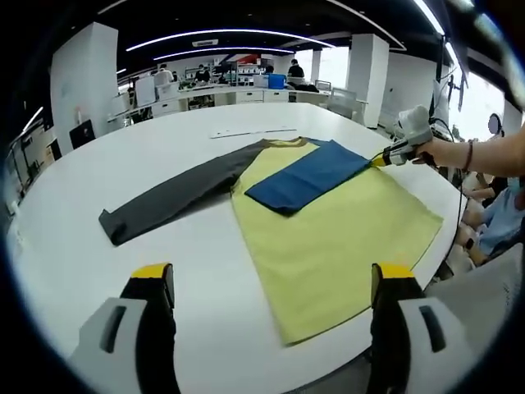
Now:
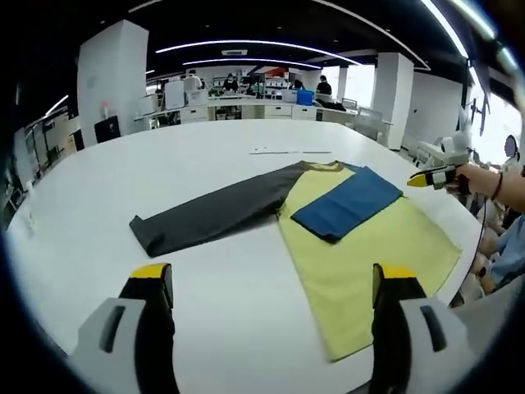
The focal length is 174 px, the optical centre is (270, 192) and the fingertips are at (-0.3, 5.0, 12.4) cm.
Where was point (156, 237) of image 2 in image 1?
[118, 226]
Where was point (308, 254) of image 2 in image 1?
[260, 229]
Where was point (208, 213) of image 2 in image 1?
[166, 198]
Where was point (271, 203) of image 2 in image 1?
[223, 180]
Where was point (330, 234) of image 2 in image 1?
[284, 207]
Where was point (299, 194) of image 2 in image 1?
[256, 170]
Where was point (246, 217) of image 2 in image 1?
[197, 197]
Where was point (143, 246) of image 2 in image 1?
[109, 237]
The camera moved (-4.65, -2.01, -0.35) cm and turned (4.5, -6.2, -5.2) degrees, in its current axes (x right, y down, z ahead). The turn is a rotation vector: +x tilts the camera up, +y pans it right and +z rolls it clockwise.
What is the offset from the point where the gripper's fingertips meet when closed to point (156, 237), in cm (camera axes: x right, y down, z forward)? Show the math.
Match in image 1: (118, 226)
Lens distortion: too large to triangulate
Depth by eye ≈ 21.7 cm
Right of the camera ≈ -17.5 cm
Down from the camera ≈ 6.8 cm
From the fingertips = (right, down, depth) - fingertips = (-17.5, 6.8, 21.7) - (-0.3, 5.0, 12.4) = (-17.2, 1.8, 9.3) cm
Would closing now pinch that exact spot? no
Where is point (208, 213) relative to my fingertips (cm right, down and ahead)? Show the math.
Match in image 1: (166, 198)
Lens distortion: too large to triangulate
Depth by eye ≈ 28.2 cm
Right of the camera ≈ -10.5 cm
Down from the camera ≈ 3.6 cm
From the fingertips = (right, down, depth) - fingertips = (-10.5, 3.6, 28.2) - (-0.3, 5.0, 12.4) = (-10.2, -1.4, 15.8) cm
Would closing now pinch that exact spot? no
